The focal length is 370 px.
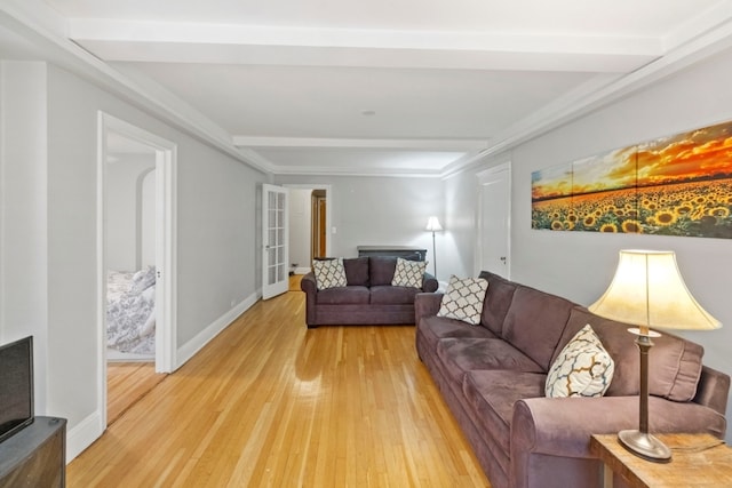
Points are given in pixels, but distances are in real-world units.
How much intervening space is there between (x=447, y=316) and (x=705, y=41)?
2.55 meters

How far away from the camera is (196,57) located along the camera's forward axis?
215cm

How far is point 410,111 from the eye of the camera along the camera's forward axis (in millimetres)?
3557

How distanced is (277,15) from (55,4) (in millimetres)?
1059

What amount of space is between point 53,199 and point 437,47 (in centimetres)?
227

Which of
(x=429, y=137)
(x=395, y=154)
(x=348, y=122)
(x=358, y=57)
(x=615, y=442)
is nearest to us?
(x=615, y=442)

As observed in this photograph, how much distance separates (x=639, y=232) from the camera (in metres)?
2.57

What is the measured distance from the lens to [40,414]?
2010mm

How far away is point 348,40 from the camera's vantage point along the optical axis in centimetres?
204

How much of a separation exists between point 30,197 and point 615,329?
3213 mm

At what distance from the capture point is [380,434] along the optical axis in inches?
96.1

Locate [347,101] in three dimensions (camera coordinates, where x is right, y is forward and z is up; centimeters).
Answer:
(-16, 325, 124)

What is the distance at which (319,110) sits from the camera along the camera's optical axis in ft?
11.5

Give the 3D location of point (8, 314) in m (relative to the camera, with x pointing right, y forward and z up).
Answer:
(-1.89, 1.98, -0.38)

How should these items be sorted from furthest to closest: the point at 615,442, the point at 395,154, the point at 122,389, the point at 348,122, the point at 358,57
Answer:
the point at 395,154 > the point at 348,122 > the point at 122,389 > the point at 358,57 > the point at 615,442

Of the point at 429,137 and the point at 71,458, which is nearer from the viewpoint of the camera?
the point at 71,458

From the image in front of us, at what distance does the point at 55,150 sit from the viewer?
206 centimetres

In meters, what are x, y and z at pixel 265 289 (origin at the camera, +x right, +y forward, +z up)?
(-1.71, 6.40, -0.78)

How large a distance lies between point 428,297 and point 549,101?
6.87 ft

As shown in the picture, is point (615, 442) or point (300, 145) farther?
point (300, 145)

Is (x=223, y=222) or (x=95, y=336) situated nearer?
(x=95, y=336)

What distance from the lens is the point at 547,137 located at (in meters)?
3.71

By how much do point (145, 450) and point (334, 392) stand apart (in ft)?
4.36
